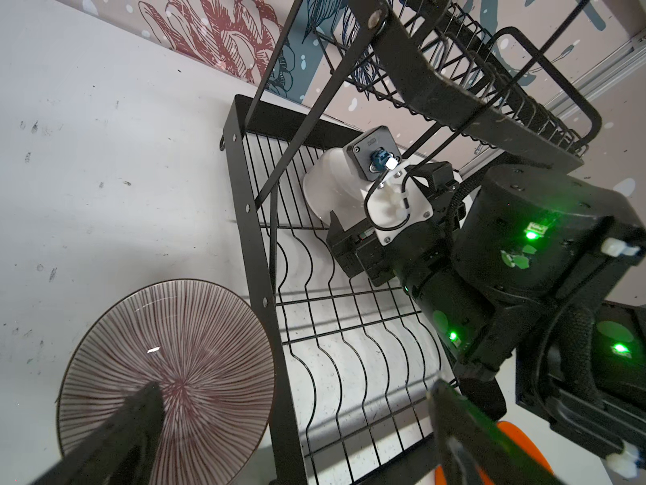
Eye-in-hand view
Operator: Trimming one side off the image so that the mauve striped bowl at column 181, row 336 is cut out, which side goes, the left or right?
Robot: Left.
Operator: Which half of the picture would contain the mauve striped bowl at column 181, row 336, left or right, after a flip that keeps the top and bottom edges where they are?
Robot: Right.
